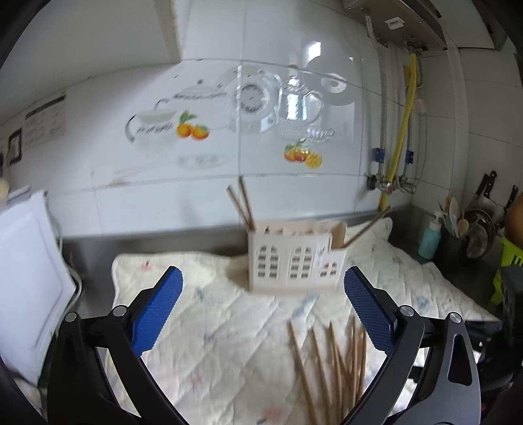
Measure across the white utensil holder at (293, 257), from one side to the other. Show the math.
Actual size ≈ 14.4 cm
Edge pixels: (298, 221), (298, 292)
Size in pixels = 292 - 221 = 71 px
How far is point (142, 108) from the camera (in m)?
0.301
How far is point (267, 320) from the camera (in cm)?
32.1
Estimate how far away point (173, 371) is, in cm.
20.1
